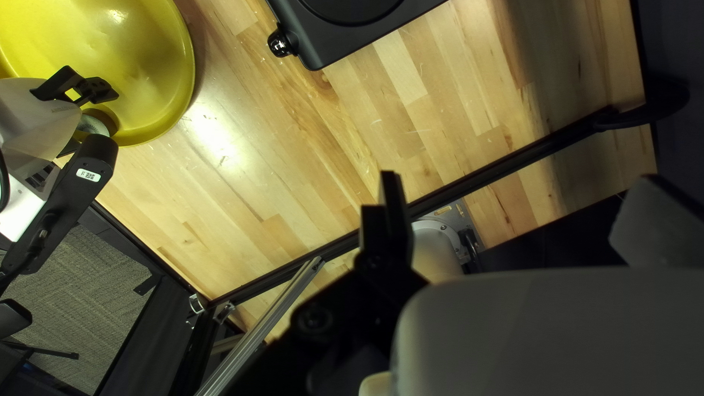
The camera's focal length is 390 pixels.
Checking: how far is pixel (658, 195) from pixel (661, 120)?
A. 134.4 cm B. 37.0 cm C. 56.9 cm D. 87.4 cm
C.
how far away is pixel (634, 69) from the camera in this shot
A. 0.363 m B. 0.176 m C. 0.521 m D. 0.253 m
C.
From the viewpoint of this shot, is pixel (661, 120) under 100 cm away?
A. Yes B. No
A.
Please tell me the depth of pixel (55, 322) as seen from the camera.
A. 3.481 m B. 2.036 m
B.
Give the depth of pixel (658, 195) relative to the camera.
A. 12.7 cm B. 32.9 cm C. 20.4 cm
A.
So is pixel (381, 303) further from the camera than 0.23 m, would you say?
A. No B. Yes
A.
